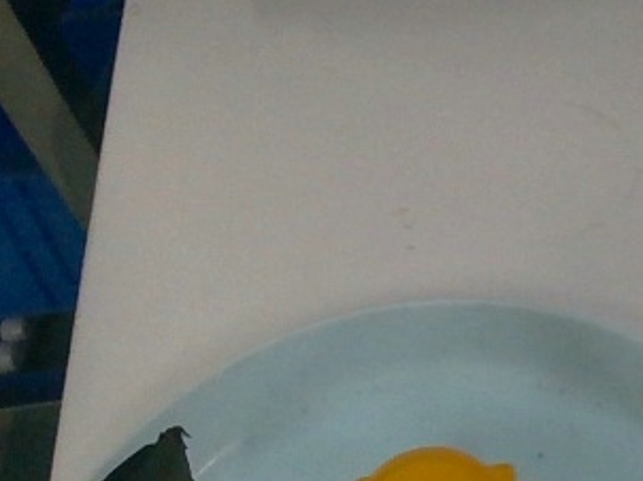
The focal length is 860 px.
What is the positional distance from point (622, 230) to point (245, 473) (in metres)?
0.124

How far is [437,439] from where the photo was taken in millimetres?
205

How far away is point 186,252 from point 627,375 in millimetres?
136

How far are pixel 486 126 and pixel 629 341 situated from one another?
105 millimetres

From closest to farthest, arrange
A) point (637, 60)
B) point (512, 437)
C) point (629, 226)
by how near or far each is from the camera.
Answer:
point (512, 437) → point (629, 226) → point (637, 60)

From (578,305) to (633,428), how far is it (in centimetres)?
4.2

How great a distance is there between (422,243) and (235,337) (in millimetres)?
59

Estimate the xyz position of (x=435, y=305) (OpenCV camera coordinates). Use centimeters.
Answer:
(2.8, 1.6, 21.3)

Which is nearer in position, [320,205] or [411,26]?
[320,205]

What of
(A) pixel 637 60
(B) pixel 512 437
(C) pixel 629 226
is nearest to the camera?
(B) pixel 512 437

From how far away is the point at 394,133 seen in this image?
0.931 ft

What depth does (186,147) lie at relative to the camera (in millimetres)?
299

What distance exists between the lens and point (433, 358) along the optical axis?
214mm

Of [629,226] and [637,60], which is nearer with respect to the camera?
[629,226]

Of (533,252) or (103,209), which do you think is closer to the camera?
(533,252)

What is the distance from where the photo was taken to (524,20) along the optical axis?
0.310 meters

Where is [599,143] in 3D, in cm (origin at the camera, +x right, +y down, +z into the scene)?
(8.7, -3.1, 26.4)

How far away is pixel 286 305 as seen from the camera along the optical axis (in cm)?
24.5

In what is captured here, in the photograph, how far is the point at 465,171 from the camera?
0.875 ft

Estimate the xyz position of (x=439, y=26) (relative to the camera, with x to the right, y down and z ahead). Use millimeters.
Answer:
(43, -78, 317)

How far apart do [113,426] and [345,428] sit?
60 millimetres

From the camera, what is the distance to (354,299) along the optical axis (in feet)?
0.792

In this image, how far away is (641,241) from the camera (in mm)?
236
